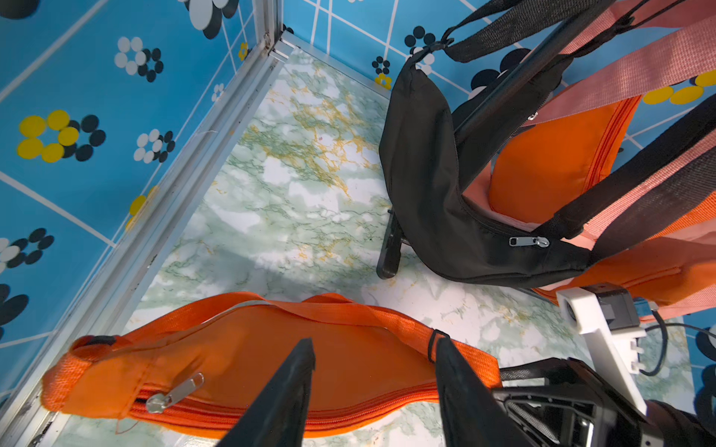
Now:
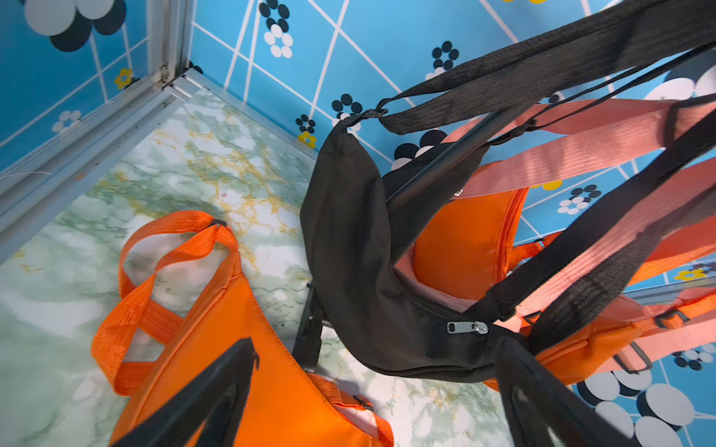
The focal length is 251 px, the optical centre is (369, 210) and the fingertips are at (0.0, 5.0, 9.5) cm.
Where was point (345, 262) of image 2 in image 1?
[418, 188]
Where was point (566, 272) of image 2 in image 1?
[638, 188]
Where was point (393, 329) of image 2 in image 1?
[459, 242]
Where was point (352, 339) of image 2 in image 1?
[425, 251]
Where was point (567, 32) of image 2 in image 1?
out of view
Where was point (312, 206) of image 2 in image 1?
[388, 143]
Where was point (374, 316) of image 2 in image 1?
[442, 231]
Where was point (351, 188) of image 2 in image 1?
[422, 122]
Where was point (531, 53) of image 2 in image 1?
out of view
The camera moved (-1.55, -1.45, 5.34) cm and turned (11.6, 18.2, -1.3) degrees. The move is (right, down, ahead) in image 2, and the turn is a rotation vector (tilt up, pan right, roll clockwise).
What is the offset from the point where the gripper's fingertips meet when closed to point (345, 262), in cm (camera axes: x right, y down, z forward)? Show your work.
Match in image 1: (418, 188)
Lens distortion: small, but non-square pixels can throw off triangulation
Depth by eye ~ 30.3 cm
Right of the camera ~ -2.9 cm
Down from the camera ~ 5.9 cm
Offset = (right, down, depth) - fingertips = (-2.9, 5.9, 30.3) - (0.0, 5.0, 9.5) = (-2.9, 0.9, 20.8) cm
If I closed now, would that point be between the fingertips? no
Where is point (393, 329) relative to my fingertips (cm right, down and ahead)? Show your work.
Match in image 1: (459, 242)
Lens distortion: small, but non-square pixels can throw off triangulation
Depth by eye ~ 26.3 cm
Right of the camera ~ 2.6 cm
Down from the camera ~ 11.7 cm
Offset = (right, down, depth) - fingertips = (2.6, 11.7, 26.3) - (0.0, 5.0, 9.5) = (2.6, 6.7, 16.8) cm
If I closed now, would that point be between the fingertips? no
